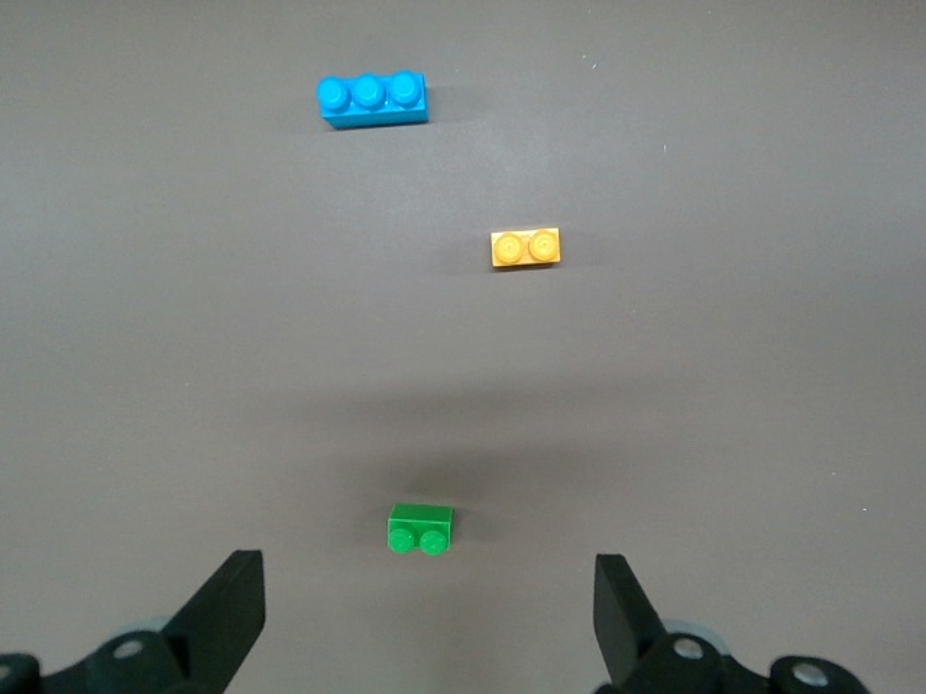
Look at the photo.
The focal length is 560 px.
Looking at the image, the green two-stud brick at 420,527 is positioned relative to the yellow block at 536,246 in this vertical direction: down.
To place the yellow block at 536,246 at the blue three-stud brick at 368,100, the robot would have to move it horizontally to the left in the image.
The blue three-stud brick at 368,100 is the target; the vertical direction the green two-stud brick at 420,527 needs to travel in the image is up.
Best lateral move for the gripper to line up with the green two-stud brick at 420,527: left.
